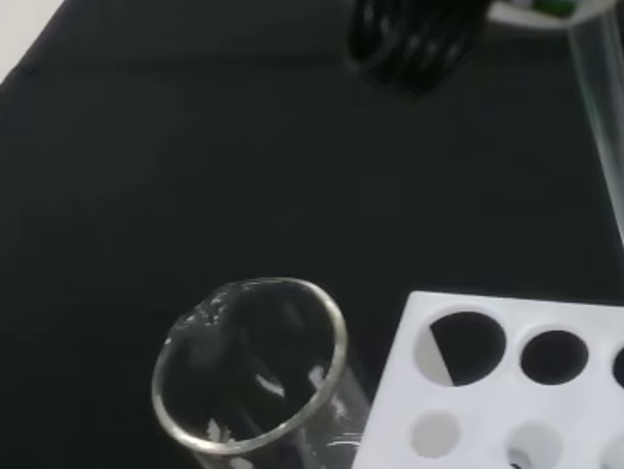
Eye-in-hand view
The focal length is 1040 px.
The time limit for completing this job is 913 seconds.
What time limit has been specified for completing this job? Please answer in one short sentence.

The specified time limit is 913 seconds.

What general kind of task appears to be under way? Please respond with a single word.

Labwork

Looking at this photo, is the spot at pixel (259, 425) farther from the camera than the spot at pixel (262, 40)? Reply YES or NO.

NO

I want to know how far the rod at (623, 163) is from the spot at pixel (84, 437).

roughly 34.7 cm

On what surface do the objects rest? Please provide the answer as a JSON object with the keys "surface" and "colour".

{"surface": "tabletop", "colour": "black"}

From where this photo was taken, how far away is the spot at pixel (106, 40)?

roughly 70.1 cm

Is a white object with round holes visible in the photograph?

Yes, a white object with round holes is visible.

Which of these two is further from the camera: the rod at (623, 163), the spot at pixel (57, 204)?

the spot at pixel (57, 204)

